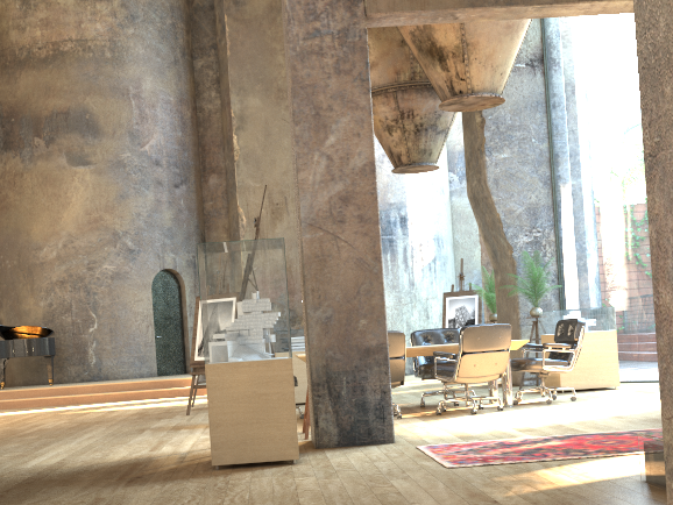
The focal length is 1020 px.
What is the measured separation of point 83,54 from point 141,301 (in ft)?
17.2

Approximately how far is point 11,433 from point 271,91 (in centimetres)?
623

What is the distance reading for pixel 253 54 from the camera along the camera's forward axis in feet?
49.6

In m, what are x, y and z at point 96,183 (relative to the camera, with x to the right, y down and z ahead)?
(-4.97, -1.42, 21.25)

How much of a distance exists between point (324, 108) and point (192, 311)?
48.5ft

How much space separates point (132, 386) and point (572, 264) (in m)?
13.7

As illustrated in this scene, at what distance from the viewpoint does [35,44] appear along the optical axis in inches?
845

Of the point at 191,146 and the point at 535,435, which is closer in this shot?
the point at 535,435

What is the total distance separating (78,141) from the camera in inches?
838

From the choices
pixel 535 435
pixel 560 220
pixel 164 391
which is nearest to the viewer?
pixel 535 435

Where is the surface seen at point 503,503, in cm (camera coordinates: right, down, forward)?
(79, 118, 475)

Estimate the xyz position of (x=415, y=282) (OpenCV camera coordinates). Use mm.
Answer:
(1669, 647, 21865)

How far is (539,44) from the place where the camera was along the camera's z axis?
14886 millimetres

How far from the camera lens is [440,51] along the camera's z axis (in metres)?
12.6

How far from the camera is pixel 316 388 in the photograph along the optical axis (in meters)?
7.82

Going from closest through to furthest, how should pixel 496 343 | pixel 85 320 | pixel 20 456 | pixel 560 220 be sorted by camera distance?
pixel 20 456
pixel 496 343
pixel 85 320
pixel 560 220

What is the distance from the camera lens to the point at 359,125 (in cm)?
803

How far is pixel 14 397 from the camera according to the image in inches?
731

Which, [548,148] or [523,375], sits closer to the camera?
[523,375]

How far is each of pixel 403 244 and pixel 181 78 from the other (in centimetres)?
615

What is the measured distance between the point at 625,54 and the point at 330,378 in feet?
41.8

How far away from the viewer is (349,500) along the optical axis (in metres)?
5.12

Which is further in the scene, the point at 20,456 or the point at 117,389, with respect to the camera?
the point at 117,389
